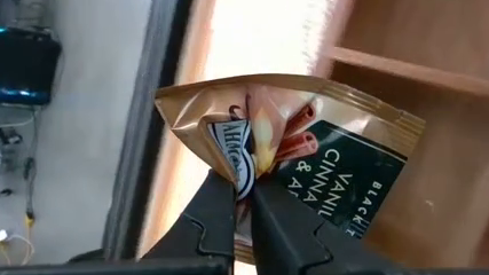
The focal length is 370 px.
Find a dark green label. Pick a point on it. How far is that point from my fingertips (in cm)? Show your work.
Where the fingertips would meet: pixel (252, 192), depth ≈ 11.0 cm
Dark green label: pixel (341, 178), depth ≈ 10.3 cm
Forward = object depth − fingertip depth = 10.3 − 11.0 = -0.7 cm
Right of the fingertips ≈ 2.4 cm
Down from the fingertips ≈ -0.5 cm
Distance = √(forward² + right² + down²) = √((-0.7)² + 2.4² + (-0.5)²) = 2.5 cm
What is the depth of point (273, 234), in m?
0.076
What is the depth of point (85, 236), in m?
2.220
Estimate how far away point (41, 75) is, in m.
2.527
